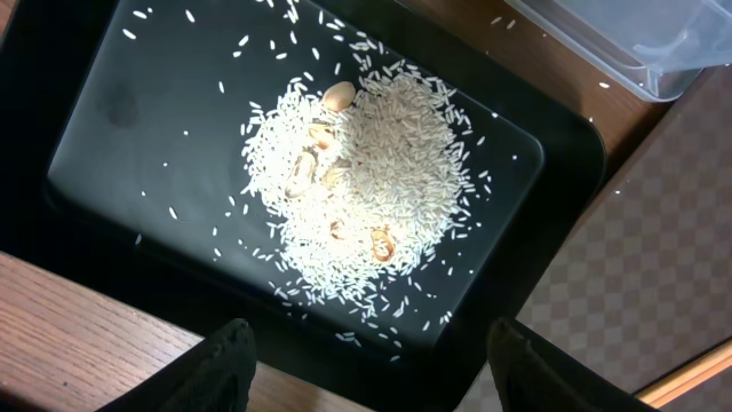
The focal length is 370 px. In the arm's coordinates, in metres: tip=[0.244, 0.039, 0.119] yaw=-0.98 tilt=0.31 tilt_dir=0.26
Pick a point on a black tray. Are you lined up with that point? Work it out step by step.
Black tray: pixel (151, 97)
Going straight down, the gripper lands at: (345, 228)
Offset right in the image ~ -0.105 m
Offset up in the image ~ 0.074 m
Image right, in the arm's axes = (cos(yaw), sin(yaw)) = (cos(-0.98), sin(-0.98)) = (0.557, -0.830)
Image up, in the arm's axes = (-sin(yaw), cos(yaw)) = (0.830, 0.557)
Move = offset right * image right + offset up * image up = -0.105 * (0.557, -0.830) + 0.074 * (0.830, 0.557) = (0.003, 0.128) m
Target = tip + move = (0.244, 0.039) + (0.003, 0.128) = (0.247, 0.167) m
Length of the move = sqrt(0.003**2 + 0.128**2) = 0.128 m
Lined up (within 0.02 m)? 0.128 >= 0.02, so no
